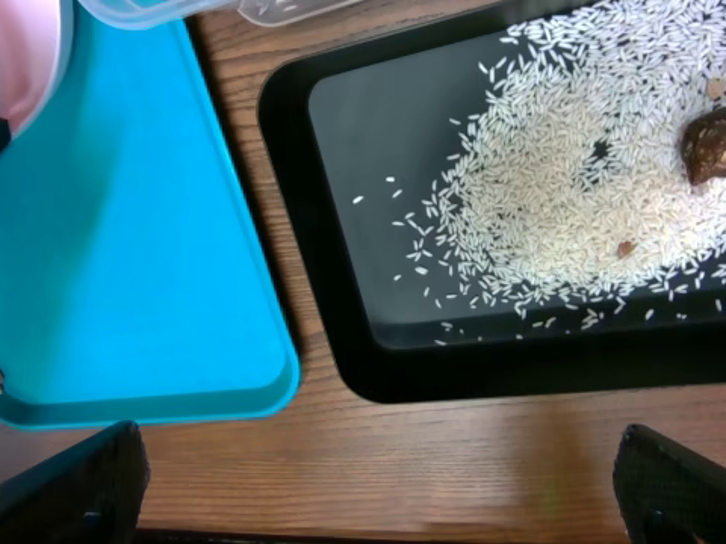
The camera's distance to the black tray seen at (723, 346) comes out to 25.3 cm.
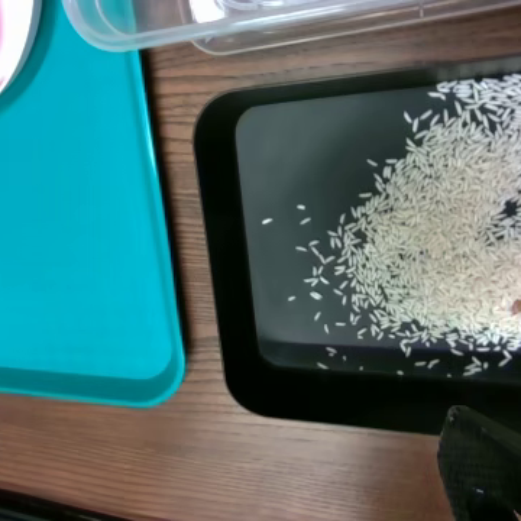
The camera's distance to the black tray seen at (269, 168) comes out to 26.7 cm.
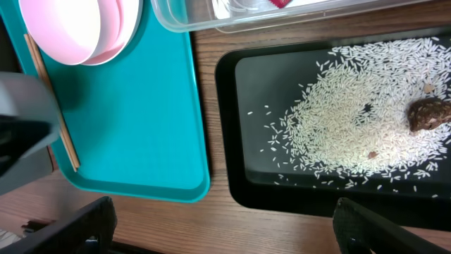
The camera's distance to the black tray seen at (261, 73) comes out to 26.1 cm.
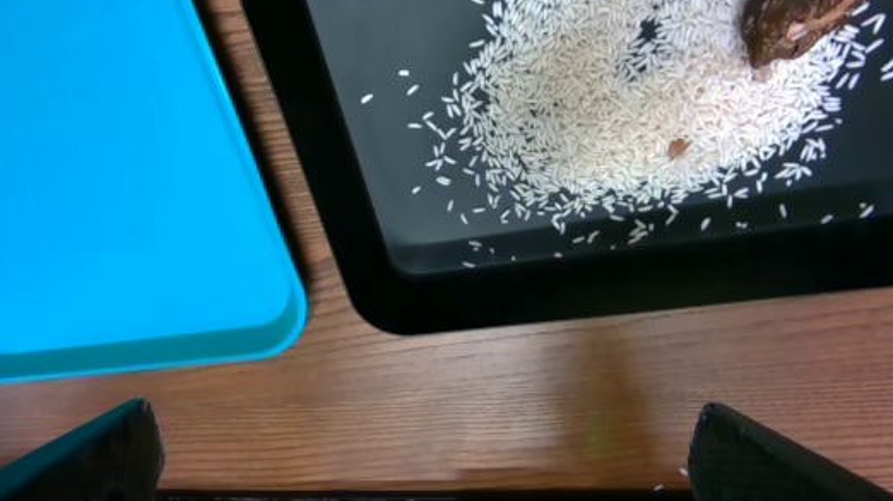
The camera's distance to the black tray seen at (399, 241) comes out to 29.7 cm.
